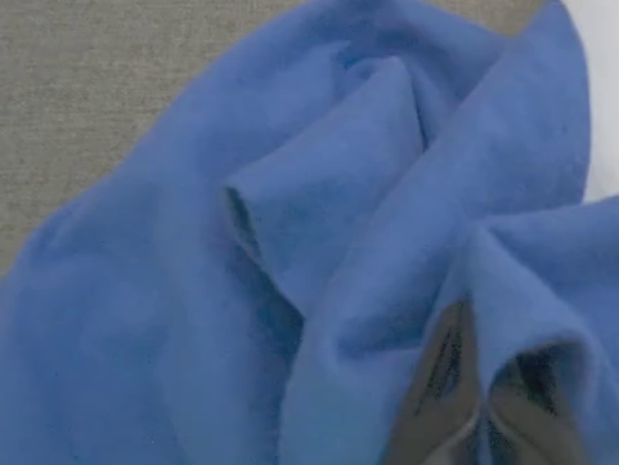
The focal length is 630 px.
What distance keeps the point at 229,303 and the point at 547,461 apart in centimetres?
7.4

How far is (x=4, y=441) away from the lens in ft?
0.434

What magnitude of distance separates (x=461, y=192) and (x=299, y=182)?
3.0 cm

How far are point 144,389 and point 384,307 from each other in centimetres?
5.5

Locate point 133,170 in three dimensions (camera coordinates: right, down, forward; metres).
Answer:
(-0.036, -0.013, 0.145)

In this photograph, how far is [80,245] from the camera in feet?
0.483

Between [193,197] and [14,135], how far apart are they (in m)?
0.062

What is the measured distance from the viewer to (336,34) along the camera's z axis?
0.165m

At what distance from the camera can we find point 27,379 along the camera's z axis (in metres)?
0.137

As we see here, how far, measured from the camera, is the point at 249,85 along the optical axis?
0.155 metres

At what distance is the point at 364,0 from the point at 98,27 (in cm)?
7.7

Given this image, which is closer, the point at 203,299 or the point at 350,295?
the point at 350,295

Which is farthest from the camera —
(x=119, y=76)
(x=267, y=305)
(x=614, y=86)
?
(x=119, y=76)

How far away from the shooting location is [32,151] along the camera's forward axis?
0.171 m

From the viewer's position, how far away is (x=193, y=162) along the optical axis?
0.142 m

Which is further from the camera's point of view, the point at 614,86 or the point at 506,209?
the point at 614,86

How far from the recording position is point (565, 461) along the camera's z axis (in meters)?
0.065

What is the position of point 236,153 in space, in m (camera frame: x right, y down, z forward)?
(-0.015, -0.017, 0.145)

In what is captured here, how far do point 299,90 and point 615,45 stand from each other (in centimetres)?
8.1

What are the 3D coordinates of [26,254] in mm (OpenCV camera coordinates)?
(-58, 5, 150)

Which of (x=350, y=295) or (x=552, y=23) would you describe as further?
(x=552, y=23)

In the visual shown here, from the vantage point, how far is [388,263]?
106 millimetres

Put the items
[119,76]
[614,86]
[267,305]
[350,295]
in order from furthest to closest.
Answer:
[119,76]
[614,86]
[267,305]
[350,295]
